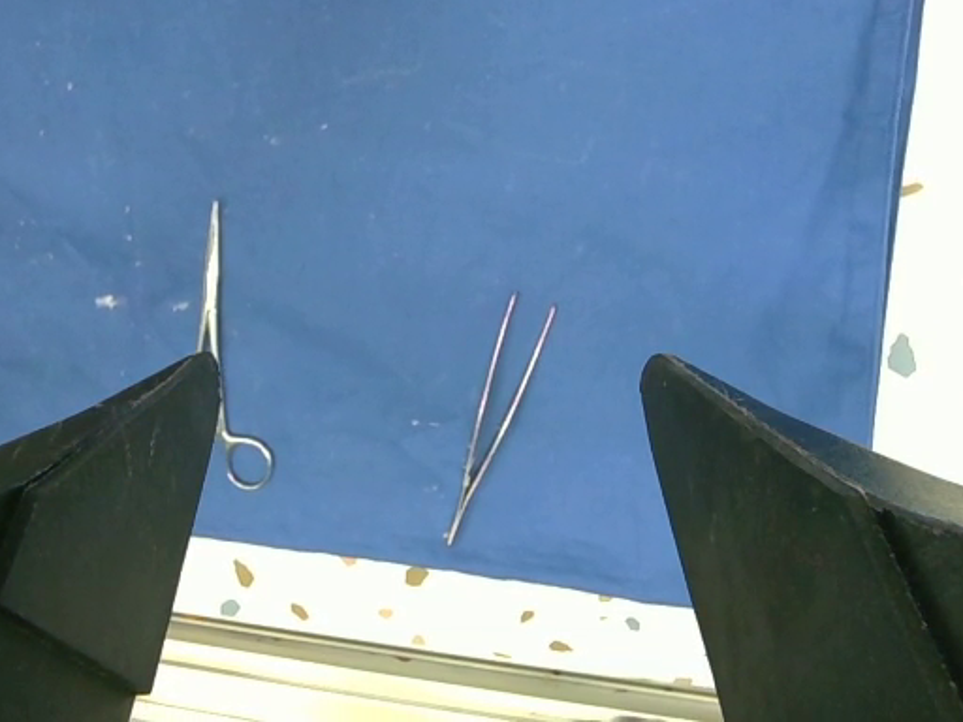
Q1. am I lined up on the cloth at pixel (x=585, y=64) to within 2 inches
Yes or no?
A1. no

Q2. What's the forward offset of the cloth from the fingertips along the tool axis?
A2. 8.2 inches

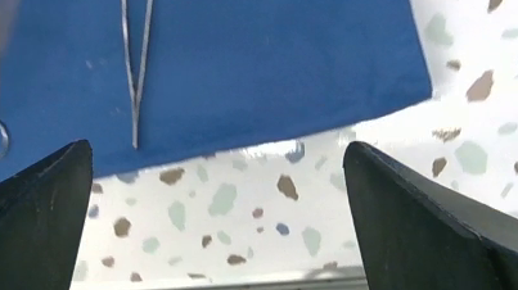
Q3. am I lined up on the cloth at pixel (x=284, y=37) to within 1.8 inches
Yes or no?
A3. no

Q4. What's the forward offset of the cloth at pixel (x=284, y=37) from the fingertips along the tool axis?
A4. 6.0 inches

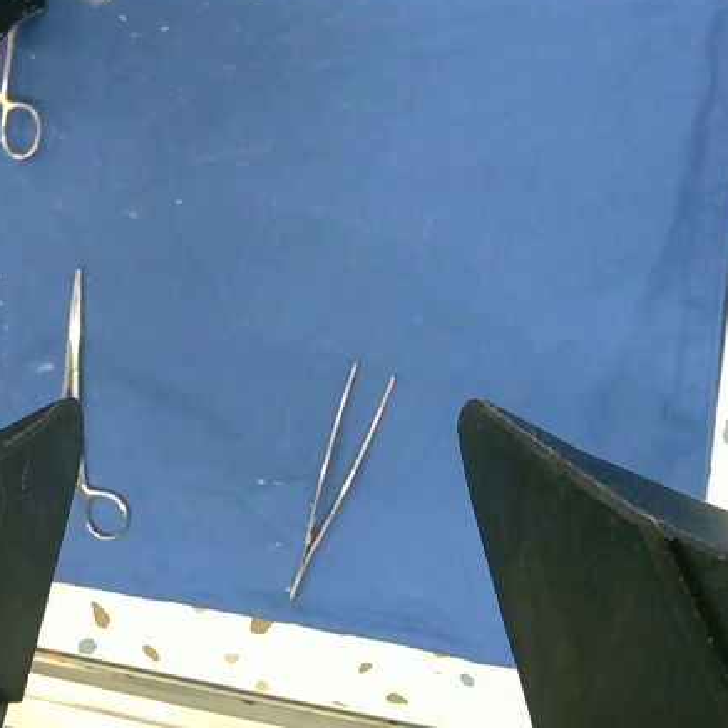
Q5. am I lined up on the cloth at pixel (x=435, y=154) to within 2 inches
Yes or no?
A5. no

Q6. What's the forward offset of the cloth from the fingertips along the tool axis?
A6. 7.3 inches

